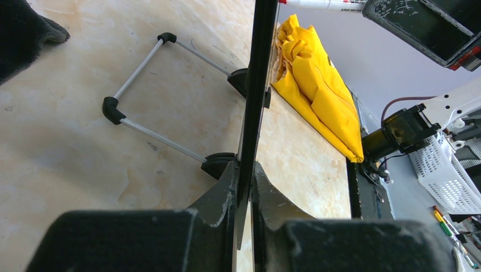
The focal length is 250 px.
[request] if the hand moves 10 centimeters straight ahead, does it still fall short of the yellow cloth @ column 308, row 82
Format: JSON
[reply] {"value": true}
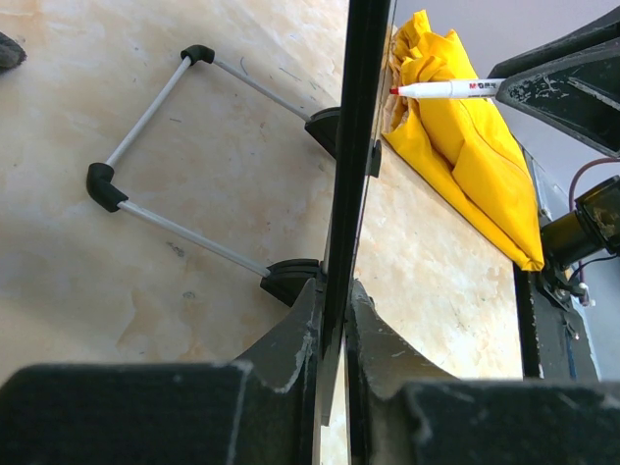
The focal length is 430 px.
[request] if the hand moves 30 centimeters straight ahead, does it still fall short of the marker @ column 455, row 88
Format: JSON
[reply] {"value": false}
